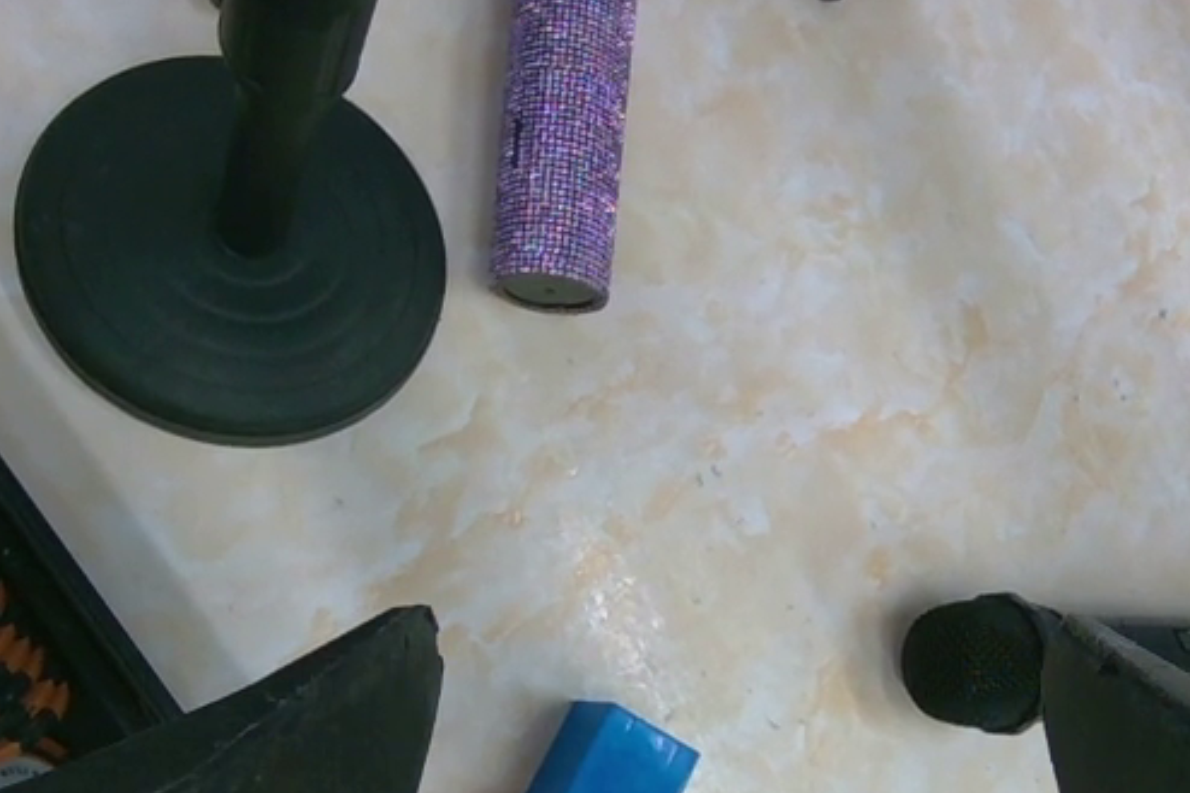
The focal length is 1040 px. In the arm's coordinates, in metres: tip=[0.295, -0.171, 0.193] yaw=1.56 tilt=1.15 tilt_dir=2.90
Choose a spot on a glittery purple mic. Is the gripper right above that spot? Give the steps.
Glittery purple mic: pixel (545, 54)
Where the gripper would land: (450, 694)
Error right in the image ≈ 0.007 m
Error up in the image ≈ 0.188 m
Image right, in the arm's axes = (cos(yaw), sin(yaw)) = (cos(1.56), sin(1.56)) = (0.011, 1.000)
Image up, in the arm's axes = (-sin(yaw), cos(yaw)) = (-1.000, 0.011)
Move = error right × image right + error up × image up = 0.007 × (0.011, 1.000) + 0.188 × (-1.000, 0.011) = (-0.188, 0.009) m
Target = tip + move = (0.295, -0.171) + (-0.188, 0.009) = (0.107, -0.162) m
Distance to move = √((-0.188)² + 0.009²) = 0.188 m
Lined up (within 0.02 m)? 0.188 ≥ 0.02, so no
